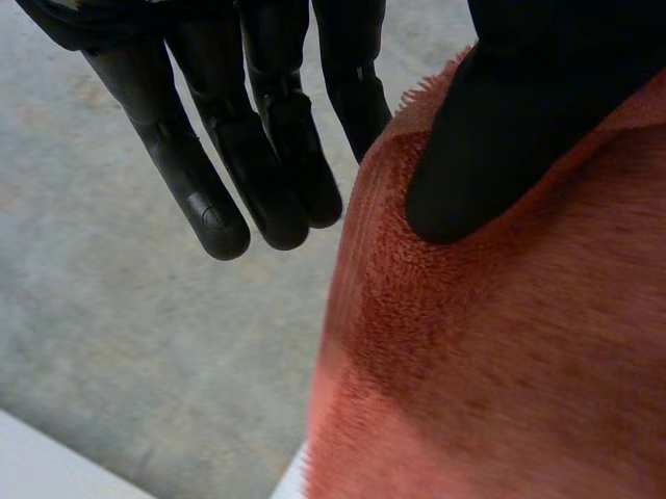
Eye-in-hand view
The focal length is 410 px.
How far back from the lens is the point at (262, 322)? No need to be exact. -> 45 centimetres
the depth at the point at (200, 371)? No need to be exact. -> 44 centimetres
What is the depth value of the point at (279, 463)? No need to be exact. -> 45 centimetres
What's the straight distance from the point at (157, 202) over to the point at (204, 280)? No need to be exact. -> 10 centimetres
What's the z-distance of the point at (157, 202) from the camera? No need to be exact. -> 44 centimetres
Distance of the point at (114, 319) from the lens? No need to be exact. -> 43 centimetres
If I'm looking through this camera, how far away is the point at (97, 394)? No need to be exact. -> 43 centimetres
